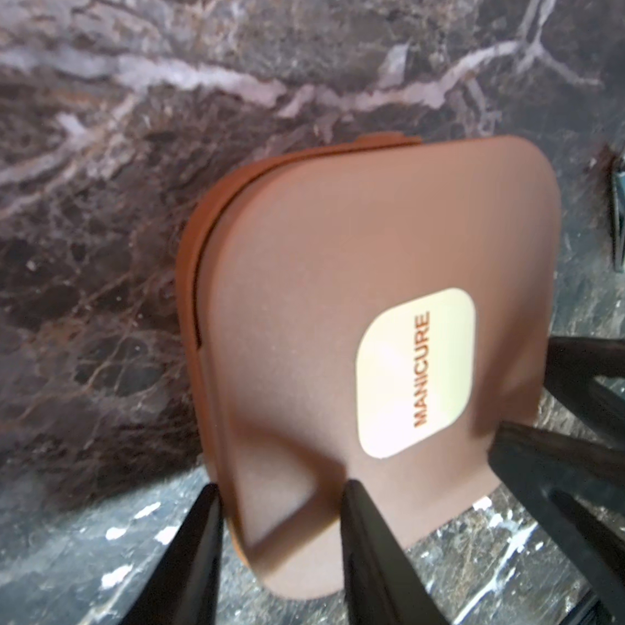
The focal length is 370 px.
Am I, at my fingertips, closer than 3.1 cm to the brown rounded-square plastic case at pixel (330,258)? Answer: Nope.
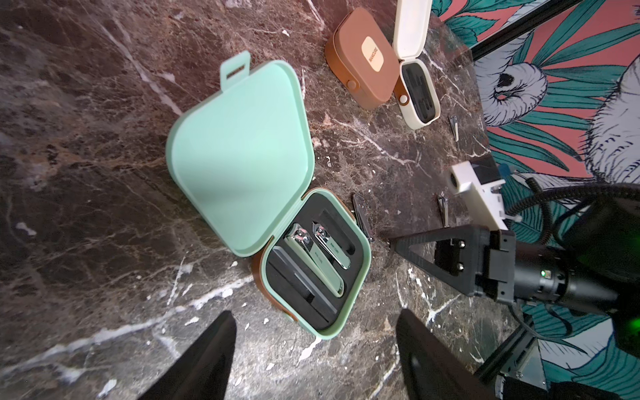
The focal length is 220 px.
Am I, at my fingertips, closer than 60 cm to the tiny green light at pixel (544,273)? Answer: Yep.
